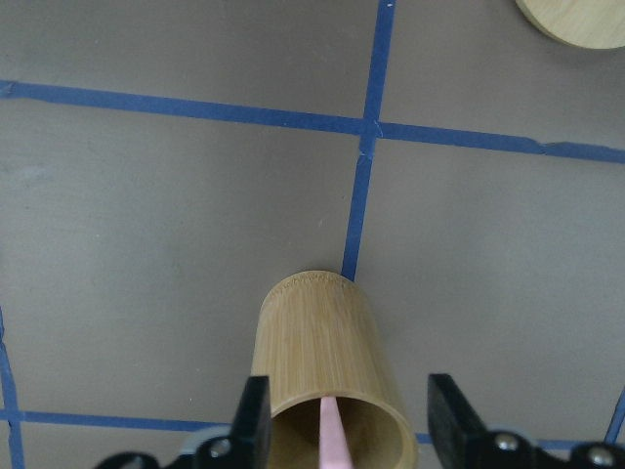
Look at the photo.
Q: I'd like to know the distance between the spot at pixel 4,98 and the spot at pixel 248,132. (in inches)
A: 5.7
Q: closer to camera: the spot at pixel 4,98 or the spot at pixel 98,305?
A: spot at pixel 4,98
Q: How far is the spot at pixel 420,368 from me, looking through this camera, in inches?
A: 13.4
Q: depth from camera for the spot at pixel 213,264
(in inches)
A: 12.0
